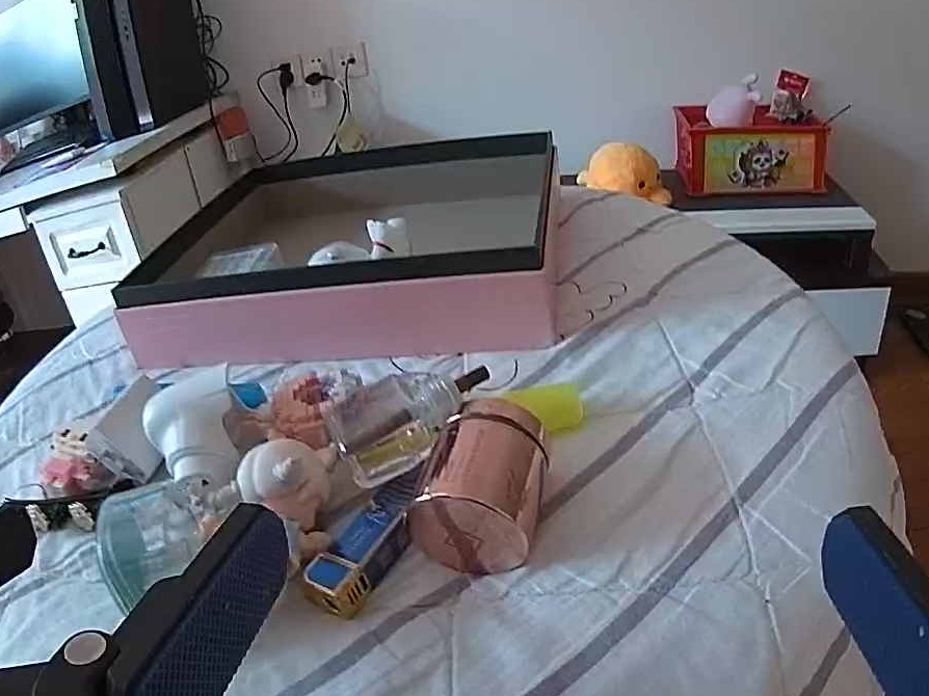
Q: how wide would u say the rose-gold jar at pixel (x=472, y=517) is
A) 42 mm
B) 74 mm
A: A
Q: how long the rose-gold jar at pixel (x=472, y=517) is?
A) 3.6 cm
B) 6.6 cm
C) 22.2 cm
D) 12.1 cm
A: B
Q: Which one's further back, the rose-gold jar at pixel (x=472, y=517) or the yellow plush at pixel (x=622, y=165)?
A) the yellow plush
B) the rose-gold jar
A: A
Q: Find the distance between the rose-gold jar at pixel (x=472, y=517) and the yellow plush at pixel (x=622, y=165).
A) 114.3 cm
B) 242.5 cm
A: A
